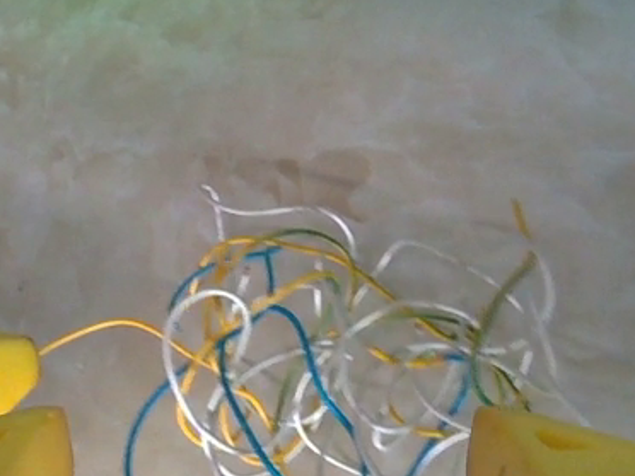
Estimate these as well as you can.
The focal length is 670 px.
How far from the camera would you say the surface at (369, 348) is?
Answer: About 23.1 cm.
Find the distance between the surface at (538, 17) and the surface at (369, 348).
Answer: About 13.1 cm.
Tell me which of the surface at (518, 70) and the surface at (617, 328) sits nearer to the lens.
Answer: The surface at (617, 328).
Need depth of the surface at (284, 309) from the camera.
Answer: About 24.6 cm.
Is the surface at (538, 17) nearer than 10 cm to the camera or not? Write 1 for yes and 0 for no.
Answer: 0
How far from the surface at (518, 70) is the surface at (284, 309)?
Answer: About 11.8 cm.
